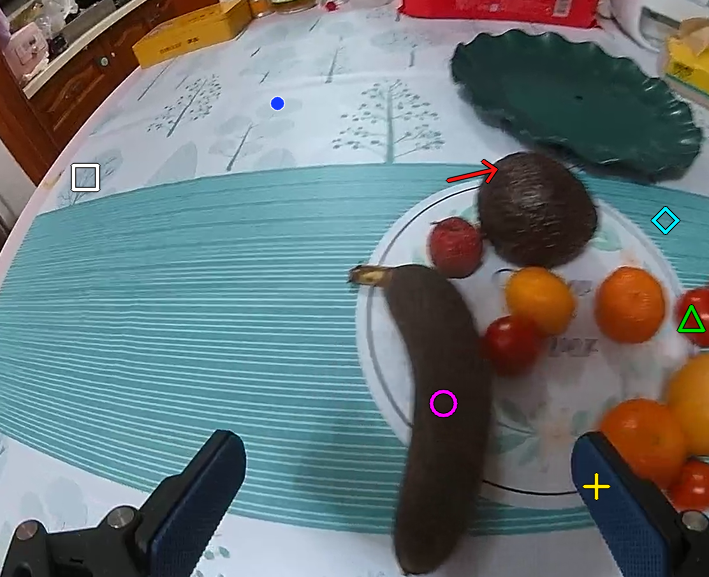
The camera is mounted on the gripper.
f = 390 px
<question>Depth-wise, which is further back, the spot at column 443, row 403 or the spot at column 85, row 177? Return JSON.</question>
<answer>{"value": "spot at column 85, row 177"}</answer>
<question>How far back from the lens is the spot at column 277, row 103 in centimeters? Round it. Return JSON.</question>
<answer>{"value_cm": 34}</answer>
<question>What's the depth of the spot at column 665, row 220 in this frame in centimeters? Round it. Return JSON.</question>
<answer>{"value_cm": 21}</answer>
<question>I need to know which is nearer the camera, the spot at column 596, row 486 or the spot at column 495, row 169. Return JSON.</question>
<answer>{"value": "spot at column 596, row 486"}</answer>
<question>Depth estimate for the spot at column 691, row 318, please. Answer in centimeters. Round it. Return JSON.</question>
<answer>{"value_cm": 16}</answer>
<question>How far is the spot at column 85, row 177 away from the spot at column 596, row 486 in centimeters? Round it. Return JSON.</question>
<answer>{"value_cm": 49}</answer>
